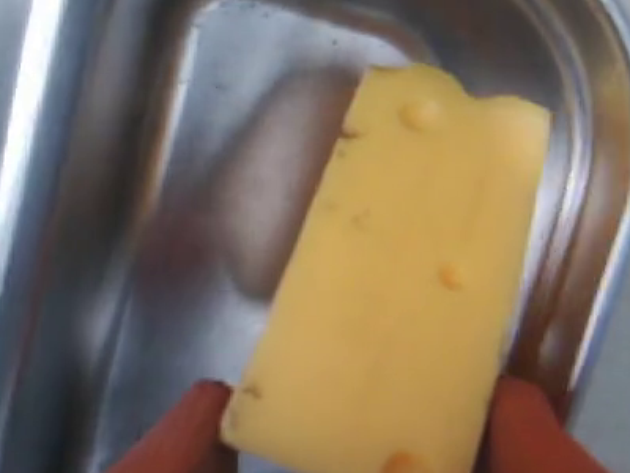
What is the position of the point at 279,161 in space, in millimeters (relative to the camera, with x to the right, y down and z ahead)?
(-8, -17, 172)

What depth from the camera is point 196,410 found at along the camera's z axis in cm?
10.6

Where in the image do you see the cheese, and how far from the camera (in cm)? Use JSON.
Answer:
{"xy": [399, 281], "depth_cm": 10.3}

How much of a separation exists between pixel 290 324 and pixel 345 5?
0.083 meters

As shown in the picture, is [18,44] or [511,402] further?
[18,44]

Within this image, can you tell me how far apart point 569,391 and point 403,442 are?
4.0 centimetres

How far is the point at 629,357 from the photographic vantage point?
192 millimetres

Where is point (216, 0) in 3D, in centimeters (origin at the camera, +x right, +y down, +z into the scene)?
(-2.0, -4.8, 16.1)

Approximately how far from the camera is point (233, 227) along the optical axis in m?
0.175

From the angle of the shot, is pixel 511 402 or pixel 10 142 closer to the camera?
pixel 511 402

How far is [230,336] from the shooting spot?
18.0 centimetres

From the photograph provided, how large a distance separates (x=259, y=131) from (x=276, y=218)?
0.78 inches

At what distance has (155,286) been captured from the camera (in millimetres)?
176

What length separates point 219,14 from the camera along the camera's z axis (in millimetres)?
163

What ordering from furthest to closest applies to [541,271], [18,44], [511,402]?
[18,44]
[541,271]
[511,402]

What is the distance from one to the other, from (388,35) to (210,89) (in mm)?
39

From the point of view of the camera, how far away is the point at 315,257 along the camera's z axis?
10.4 centimetres

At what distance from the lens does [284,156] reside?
0.172 metres
